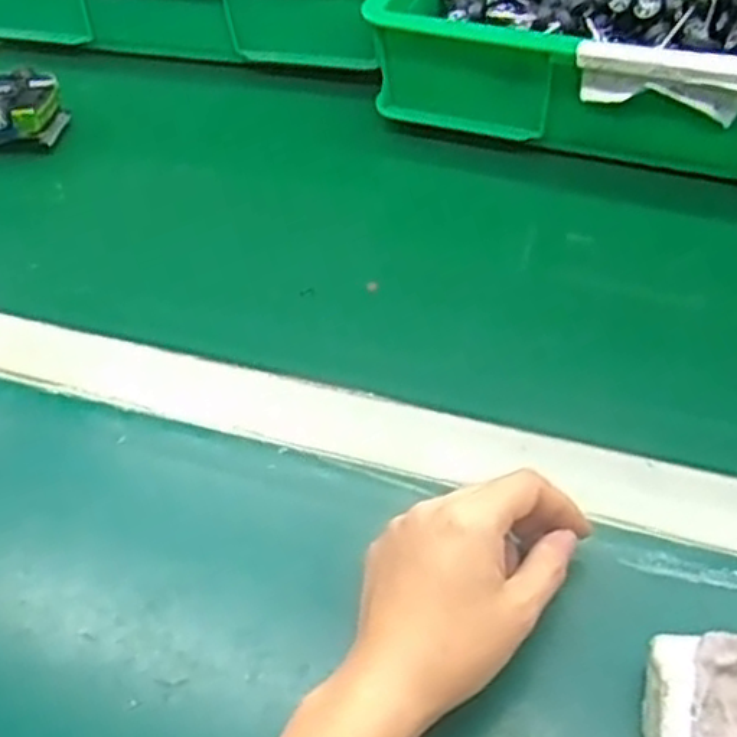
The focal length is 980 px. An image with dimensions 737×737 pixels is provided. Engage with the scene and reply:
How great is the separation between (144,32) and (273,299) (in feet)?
0.981

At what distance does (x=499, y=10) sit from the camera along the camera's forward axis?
64.7 cm

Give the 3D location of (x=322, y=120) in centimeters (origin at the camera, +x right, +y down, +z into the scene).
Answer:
(-3.3, -17.7, 69.5)

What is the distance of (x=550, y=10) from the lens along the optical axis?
2.035 ft

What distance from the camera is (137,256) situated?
0.630m

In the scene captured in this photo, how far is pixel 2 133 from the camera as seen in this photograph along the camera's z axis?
0.659 m

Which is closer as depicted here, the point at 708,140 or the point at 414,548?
the point at 414,548

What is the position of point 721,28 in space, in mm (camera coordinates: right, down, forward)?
(215, -208, 602)

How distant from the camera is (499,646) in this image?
365 mm

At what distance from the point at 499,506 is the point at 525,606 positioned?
0.129ft

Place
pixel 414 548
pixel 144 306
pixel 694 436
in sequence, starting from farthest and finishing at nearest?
pixel 144 306, pixel 694 436, pixel 414 548

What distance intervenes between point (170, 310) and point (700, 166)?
33.1 centimetres

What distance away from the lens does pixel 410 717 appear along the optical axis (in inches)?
13.72

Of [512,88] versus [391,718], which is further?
[512,88]

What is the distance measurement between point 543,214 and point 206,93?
288 millimetres

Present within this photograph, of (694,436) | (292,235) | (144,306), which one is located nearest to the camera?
(694,436)

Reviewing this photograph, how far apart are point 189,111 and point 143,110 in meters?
0.038

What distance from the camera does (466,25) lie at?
61.0 cm

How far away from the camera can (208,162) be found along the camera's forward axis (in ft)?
2.330

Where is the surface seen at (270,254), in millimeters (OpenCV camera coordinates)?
(-63, -73, 620)

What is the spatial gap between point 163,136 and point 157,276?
0.564ft

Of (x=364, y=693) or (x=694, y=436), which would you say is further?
(x=694, y=436)

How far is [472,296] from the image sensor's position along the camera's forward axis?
56.4 centimetres
